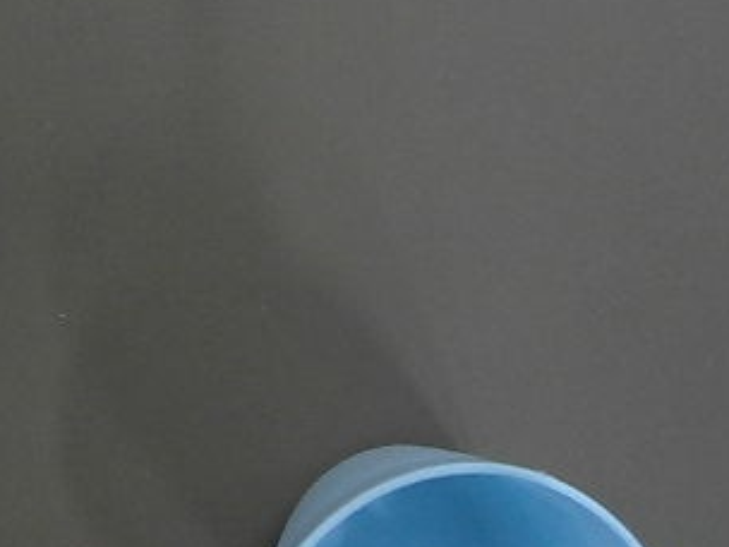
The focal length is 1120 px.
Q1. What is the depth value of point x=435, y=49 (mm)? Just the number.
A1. 271

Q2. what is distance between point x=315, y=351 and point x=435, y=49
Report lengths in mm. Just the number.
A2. 79

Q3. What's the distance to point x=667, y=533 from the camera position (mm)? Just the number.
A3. 280

